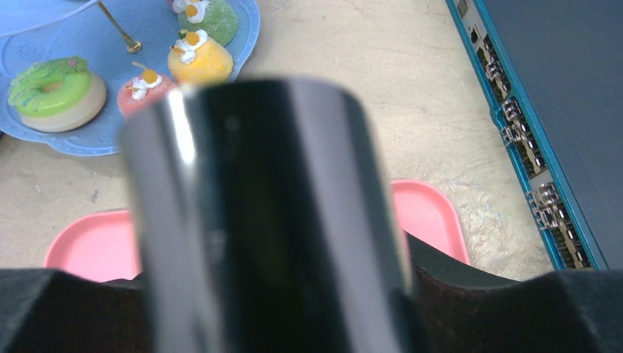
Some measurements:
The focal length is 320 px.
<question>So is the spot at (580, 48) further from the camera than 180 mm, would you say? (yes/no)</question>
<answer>yes</answer>
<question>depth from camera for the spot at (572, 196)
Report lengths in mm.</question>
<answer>203</answer>
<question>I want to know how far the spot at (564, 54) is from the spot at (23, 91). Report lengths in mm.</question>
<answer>434</answer>
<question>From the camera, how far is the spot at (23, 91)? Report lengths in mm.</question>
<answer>259</answer>
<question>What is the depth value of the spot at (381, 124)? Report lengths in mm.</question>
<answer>276</answer>
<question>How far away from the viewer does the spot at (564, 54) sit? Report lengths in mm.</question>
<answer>243</answer>
